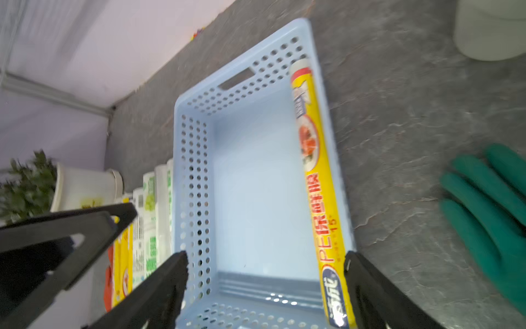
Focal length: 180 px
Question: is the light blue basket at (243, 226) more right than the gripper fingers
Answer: No

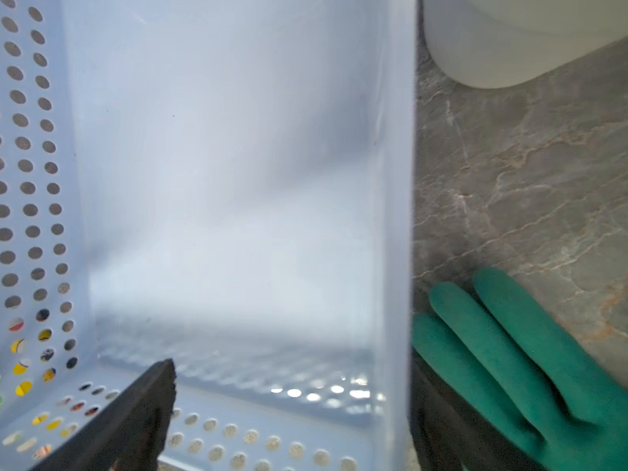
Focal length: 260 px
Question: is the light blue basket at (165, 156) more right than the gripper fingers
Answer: No

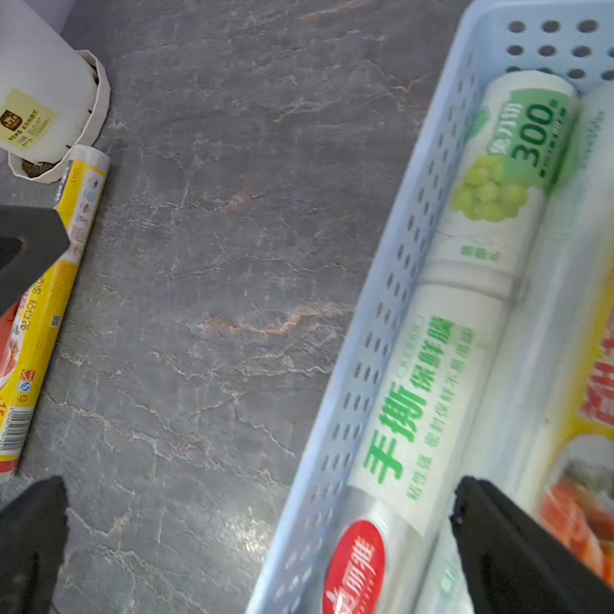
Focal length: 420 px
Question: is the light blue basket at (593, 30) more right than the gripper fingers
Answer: Yes

